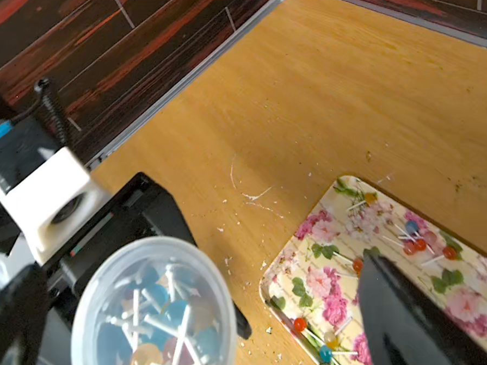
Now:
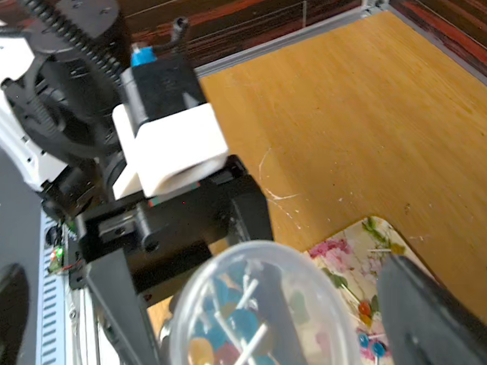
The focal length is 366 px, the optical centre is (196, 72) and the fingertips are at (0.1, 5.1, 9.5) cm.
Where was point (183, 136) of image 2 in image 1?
[48, 185]
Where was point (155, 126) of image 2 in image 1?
[19, 189]
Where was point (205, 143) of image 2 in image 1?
[68, 184]
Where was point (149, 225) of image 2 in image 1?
[75, 273]
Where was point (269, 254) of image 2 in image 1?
[152, 249]
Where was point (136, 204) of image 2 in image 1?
[60, 261]
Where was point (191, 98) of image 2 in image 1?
[47, 150]
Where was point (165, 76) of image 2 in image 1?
[18, 143]
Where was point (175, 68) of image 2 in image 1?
[27, 131]
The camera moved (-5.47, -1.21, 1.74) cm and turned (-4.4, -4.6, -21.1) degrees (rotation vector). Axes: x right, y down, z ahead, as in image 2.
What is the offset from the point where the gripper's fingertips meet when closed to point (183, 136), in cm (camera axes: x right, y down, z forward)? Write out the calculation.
Same point in image 1: (48, 185)
Lens distortion: small
With the camera's turn undone = (48, 185) rotated by (4.4, 4.6, 21.1) degrees = (58, 100)
Shift in x = 58 − 183 = -125 px
Pixels from centre = 58 − 196 = -138 px
Depth = (focal length × move right − pixels from centre × move ahead) ÷ shift = (366 × (-5.47) − (-138) × 1.74) ÷ (-125) = (-2002.02 − (-240.12)) ÷ (-125) = -1761.9 ÷ (-125) = 14.1 cm
Right of the camera ≈ -0.5 cm
Down from the camera ≈ 2.3 cm
From the fingertips = (right, down, depth) − fingertips = (-0.5, 2.3, 14.1) − (0.1, 5.1, 9.5) = (-0.6, -2.8, 4.6) cm
Between the fingers? no
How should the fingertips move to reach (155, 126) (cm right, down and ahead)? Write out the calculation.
Same point in image 1: (19, 189)
Lens distortion: small
With the camera's turn undone = (19, 189) rotated by (4.4, 4.6, 21.1) degrees = (32, 93)
Shift in x = 32 − 155 = -123 px
Pixels from centre = 32 − 196 = -164 px
Depth = (focal length × move right − pixels from centre × move ahead) ÷ shift = (366 × (-5.47) − (-164) × 1.74) ÷ (-123) = (-2002.02 − (-285.36)) ÷ (-123) = -1716.66 ÷ (-123) = 14.0 cm
Right of the camera ≈ -1.6 cm
Down from the camera ≈ 1.9 cm
From the fingertips = (right, down, depth) − fingertips = (-1.6, 1.9, 14.0) − (0.1, 5.1, 9.5) = (-1.7, -3.2, 4.5) cm
Between the fingers? no
